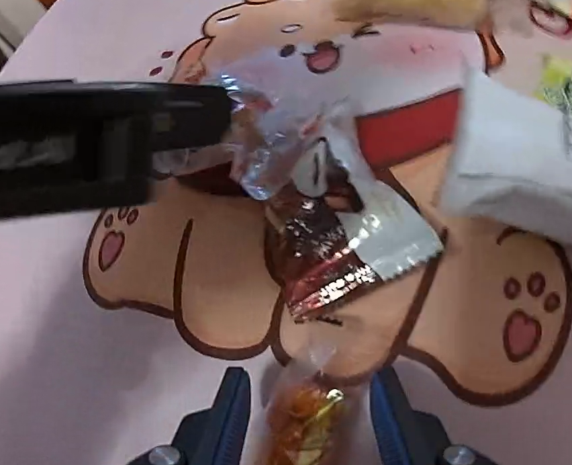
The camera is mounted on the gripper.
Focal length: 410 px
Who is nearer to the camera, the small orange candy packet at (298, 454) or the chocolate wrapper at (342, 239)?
The small orange candy packet.
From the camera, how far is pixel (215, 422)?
8.9 cm.
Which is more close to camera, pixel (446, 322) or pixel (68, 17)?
Pixel (446, 322).
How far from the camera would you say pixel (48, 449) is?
15.0 cm.
